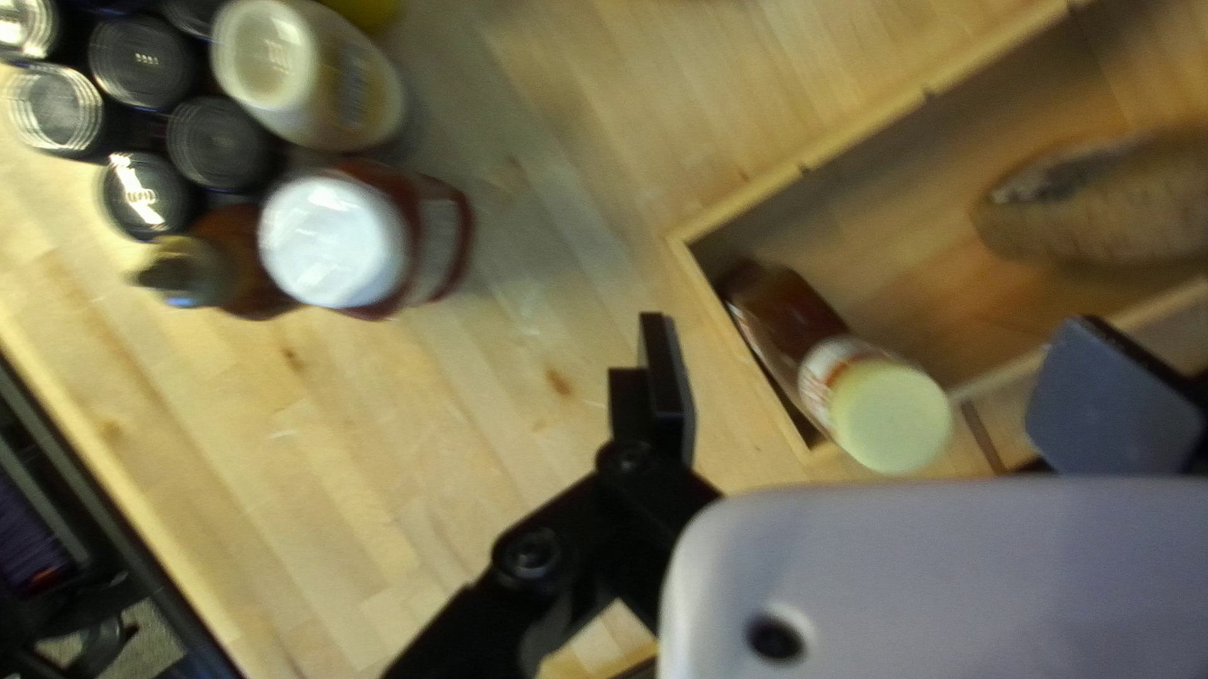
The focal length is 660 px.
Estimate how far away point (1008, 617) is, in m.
0.068
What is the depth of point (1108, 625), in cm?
6.6
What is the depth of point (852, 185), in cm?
39.2
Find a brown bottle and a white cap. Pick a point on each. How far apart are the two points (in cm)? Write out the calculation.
Brown bottle: at (203, 270), depth ≈ 26.5 cm
White cap: at (337, 246), depth ≈ 26.4 cm
Difference in the image plane ≈ 5.5 cm
Depth difference = 26.5 - 26.4 = 0.1 cm
Total distance = √(difference in the image plane² + depth difference²) = √(5.5² + 0.1²) = 5.5 cm
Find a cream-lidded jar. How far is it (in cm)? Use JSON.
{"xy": [304, 71], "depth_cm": 26.7}
